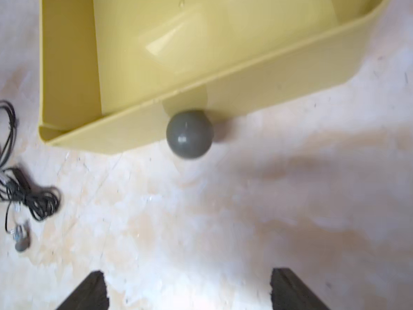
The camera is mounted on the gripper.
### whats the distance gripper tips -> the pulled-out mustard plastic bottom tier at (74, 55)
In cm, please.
19.1

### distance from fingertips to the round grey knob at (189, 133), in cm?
7.2

